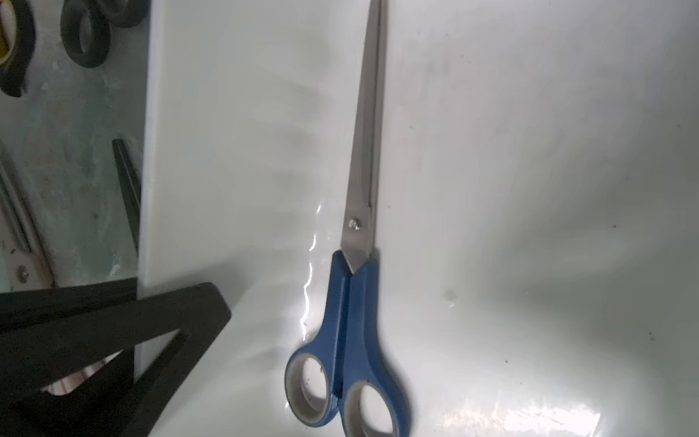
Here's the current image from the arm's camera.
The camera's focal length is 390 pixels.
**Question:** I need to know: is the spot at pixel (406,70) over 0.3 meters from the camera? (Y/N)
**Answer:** N.

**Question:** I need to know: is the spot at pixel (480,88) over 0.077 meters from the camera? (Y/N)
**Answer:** Y.

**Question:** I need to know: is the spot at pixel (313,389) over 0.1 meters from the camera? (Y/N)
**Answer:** Y.

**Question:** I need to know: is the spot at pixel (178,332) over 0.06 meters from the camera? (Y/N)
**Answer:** Y.

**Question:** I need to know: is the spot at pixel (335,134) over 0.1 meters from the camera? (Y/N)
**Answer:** Y.

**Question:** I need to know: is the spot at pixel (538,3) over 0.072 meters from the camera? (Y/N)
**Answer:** Y.

